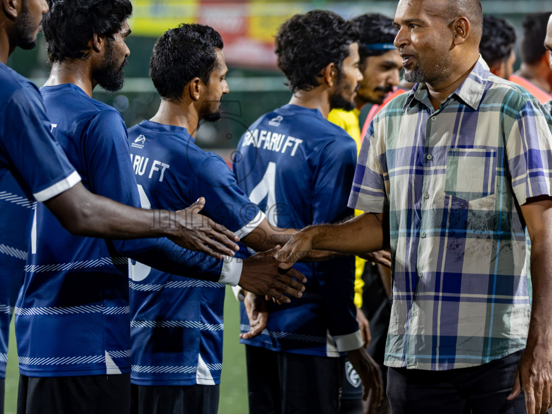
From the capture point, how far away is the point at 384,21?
9663mm

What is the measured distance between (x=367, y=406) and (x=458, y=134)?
3700mm

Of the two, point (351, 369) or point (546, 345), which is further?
point (351, 369)

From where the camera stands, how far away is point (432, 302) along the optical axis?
541cm

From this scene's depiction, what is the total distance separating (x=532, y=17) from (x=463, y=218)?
708 cm

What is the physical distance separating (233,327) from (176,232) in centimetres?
1178

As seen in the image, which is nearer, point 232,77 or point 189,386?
point 189,386

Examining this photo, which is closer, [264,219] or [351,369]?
[264,219]

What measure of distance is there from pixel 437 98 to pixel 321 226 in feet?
2.75

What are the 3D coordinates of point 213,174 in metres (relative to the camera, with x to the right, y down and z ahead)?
(-0.26, -0.13, 6.36)

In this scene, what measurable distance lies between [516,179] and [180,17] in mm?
23009

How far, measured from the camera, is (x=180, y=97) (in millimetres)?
6785

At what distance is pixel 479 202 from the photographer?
5.28 metres

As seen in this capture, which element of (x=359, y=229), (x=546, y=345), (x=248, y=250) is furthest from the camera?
(x=248, y=250)

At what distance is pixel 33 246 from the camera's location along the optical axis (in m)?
5.67

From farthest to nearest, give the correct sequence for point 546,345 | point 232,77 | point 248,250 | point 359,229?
point 232,77
point 248,250
point 359,229
point 546,345

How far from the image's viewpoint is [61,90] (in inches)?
228

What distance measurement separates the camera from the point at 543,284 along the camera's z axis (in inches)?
197

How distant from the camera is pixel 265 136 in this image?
7.64 metres

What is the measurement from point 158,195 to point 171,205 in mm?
67

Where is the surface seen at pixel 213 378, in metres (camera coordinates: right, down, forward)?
(-0.25, 0.70, 6.39)

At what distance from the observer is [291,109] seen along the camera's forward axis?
7694mm

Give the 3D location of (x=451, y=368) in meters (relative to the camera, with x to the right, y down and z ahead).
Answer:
(0.60, 0.55, 5.32)
